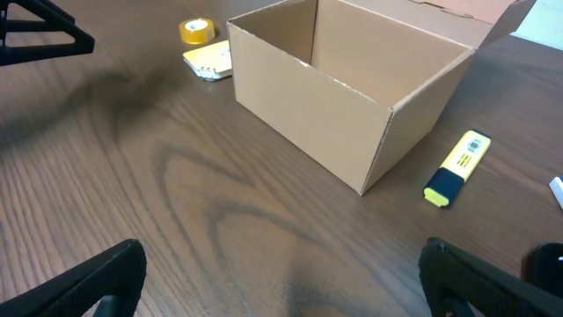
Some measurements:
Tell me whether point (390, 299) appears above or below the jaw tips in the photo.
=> below
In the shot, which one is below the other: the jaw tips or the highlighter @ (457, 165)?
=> the jaw tips
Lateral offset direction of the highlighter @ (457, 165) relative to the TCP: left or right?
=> right
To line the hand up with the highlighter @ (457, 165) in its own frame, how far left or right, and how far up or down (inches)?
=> right 6.7, down 1.9
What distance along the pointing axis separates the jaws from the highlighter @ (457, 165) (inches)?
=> 6.8
